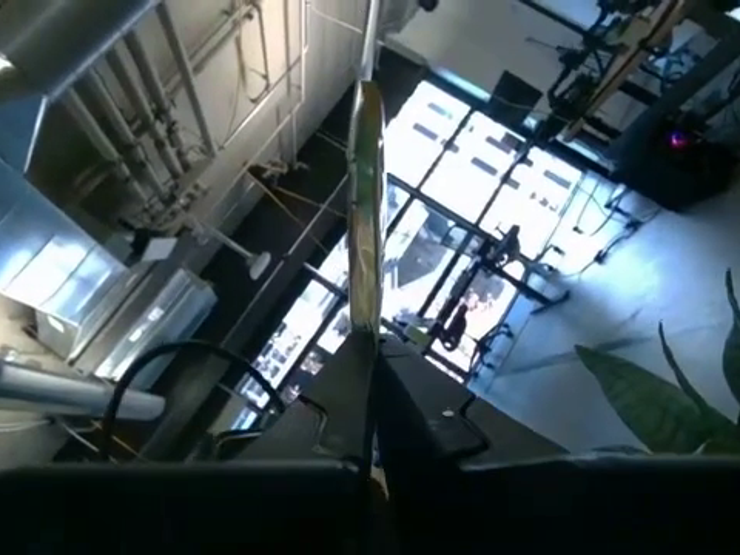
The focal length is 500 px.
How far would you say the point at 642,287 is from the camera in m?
3.298

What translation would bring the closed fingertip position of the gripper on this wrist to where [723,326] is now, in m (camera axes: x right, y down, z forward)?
(1.540, 0.195, 2.190)

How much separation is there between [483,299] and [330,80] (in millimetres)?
2680

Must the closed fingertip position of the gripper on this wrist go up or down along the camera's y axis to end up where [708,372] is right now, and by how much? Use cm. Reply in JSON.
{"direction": "down", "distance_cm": 37.7}

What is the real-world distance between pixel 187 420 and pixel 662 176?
4283 millimetres

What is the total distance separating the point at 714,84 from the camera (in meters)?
3.312

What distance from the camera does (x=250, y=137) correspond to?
4.461m

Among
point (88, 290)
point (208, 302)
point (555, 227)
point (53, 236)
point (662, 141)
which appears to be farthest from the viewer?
point (555, 227)

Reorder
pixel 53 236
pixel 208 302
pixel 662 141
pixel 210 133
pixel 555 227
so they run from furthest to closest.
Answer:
pixel 555 227 → pixel 208 302 → pixel 210 133 → pixel 662 141 → pixel 53 236

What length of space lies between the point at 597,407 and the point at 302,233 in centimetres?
308.6

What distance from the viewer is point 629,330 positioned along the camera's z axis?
10.160 feet

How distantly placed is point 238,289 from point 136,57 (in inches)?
92.61

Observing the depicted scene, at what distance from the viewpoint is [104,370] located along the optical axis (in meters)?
3.763

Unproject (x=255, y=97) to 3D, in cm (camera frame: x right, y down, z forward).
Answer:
(-99.5, -154.3, 422.9)

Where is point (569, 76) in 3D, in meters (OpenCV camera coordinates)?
(1.528, -1.553, 3.962)

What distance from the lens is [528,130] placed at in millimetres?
4660

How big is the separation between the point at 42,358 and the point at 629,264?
427.2 centimetres

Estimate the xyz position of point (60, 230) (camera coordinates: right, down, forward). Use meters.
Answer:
(-1.658, -0.252, 2.552)

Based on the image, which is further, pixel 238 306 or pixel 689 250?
pixel 238 306

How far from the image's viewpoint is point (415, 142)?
5167 mm

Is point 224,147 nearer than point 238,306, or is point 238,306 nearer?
point 224,147

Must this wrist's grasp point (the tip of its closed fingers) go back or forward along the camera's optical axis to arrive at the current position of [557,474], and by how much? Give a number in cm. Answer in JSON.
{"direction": "back", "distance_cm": 6.8}

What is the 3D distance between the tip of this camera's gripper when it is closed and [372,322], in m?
0.010

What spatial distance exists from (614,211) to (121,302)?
4148 millimetres

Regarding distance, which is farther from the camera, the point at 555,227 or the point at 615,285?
the point at 555,227

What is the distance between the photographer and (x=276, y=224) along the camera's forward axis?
502.3 cm

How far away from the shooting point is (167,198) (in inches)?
154.60
